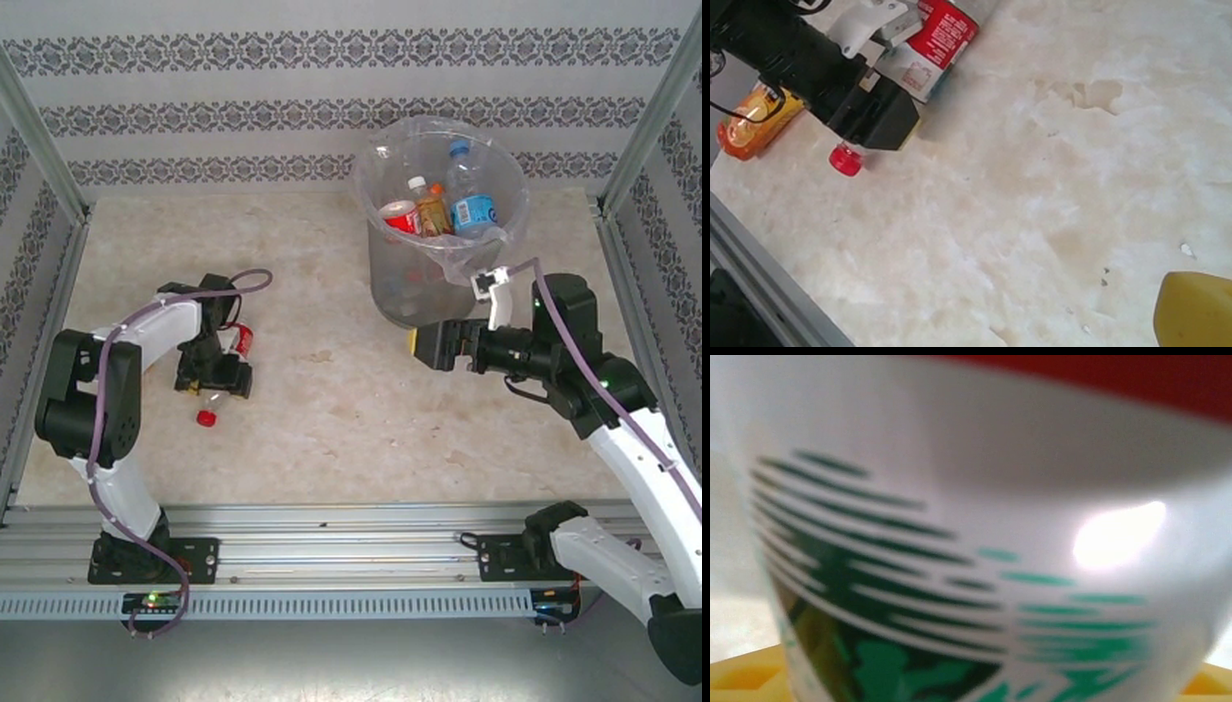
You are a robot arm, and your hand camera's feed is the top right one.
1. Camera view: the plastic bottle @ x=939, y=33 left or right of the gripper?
Right, judging by the image.
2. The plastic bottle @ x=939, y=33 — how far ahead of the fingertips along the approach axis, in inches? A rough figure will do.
The plastic bottle @ x=939, y=33 is 15 in ahead.
